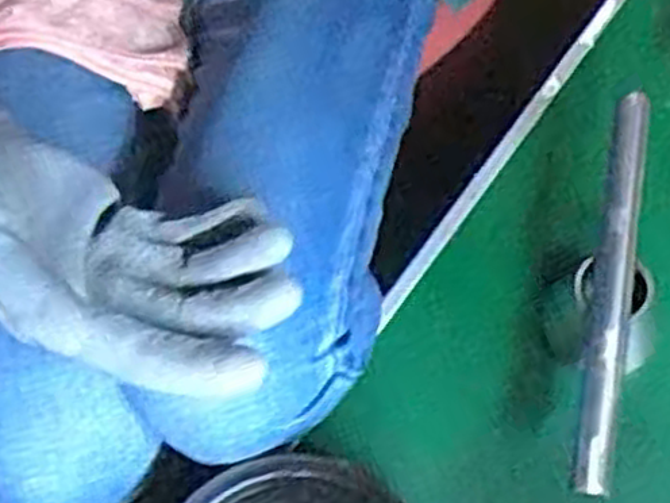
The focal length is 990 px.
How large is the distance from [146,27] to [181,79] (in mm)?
36

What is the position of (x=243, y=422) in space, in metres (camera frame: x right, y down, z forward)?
(-0.040, 0.074, 0.436)

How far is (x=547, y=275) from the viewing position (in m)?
0.55

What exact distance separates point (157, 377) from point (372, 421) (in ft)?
0.68

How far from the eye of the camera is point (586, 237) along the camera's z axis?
556 millimetres

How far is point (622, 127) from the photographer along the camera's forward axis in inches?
19.49

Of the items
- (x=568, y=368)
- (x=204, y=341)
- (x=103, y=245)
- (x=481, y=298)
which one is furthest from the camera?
(x=481, y=298)

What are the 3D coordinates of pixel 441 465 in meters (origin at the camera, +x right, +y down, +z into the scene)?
(0.056, 0.112, 0.521)

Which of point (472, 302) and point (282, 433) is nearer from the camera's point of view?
point (282, 433)

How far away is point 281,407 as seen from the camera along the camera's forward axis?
0.44 meters

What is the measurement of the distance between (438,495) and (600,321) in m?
0.13

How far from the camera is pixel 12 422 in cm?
44.3

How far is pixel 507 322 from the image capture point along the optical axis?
0.54m

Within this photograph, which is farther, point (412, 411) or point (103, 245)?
point (412, 411)

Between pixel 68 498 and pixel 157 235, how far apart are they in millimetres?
128

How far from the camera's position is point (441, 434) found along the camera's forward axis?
20.89 inches

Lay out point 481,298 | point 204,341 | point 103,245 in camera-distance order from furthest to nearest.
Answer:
point 481,298 > point 103,245 > point 204,341

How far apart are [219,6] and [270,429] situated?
0.27 metres

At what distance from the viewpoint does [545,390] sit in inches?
20.18

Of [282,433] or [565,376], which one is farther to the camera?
[565,376]

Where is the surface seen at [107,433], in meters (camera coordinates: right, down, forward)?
(-0.102, 0.082, 0.455)

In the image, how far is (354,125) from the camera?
49.7 centimetres
